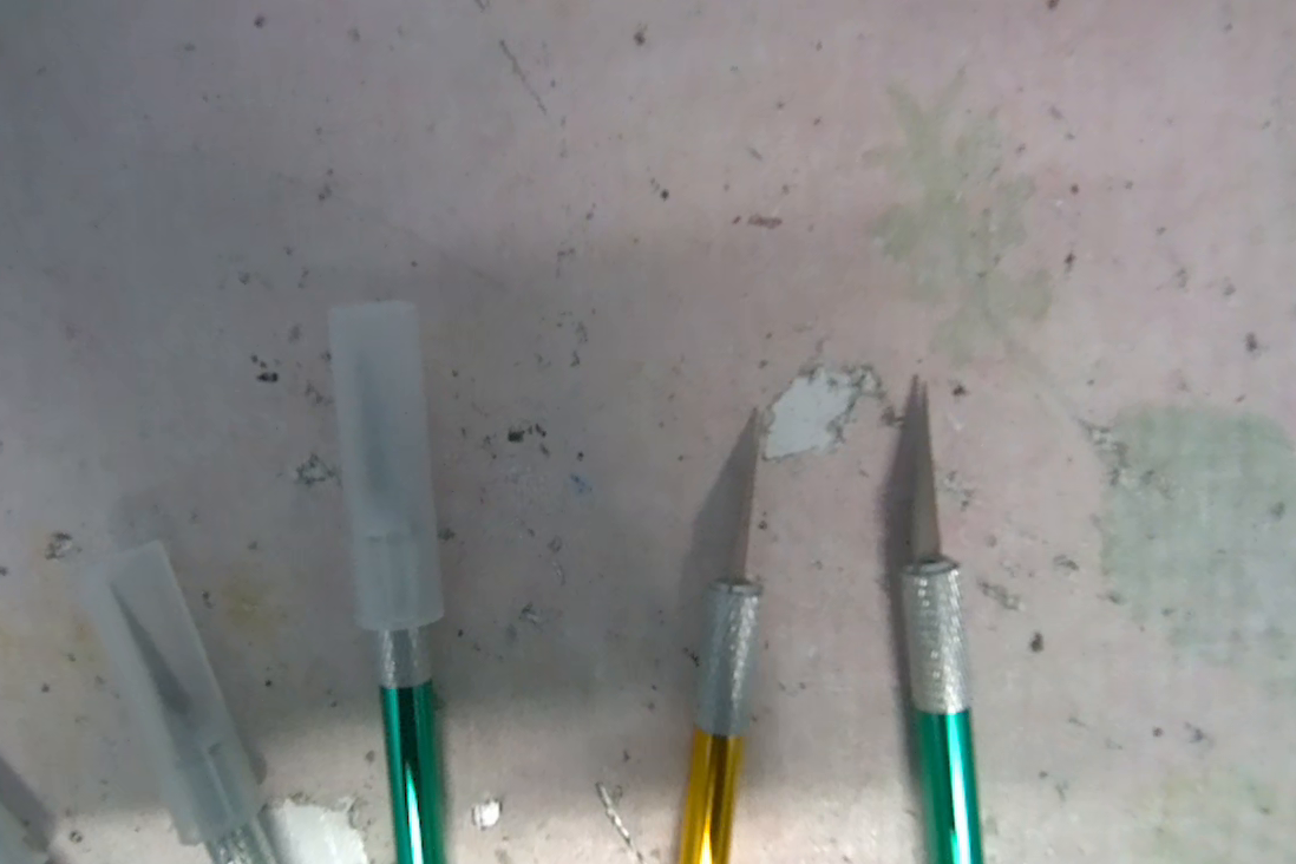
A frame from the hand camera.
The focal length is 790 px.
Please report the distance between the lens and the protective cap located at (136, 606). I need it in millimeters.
110 mm
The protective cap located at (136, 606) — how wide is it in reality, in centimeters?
1.3 cm
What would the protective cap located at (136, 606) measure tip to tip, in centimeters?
4.0 cm
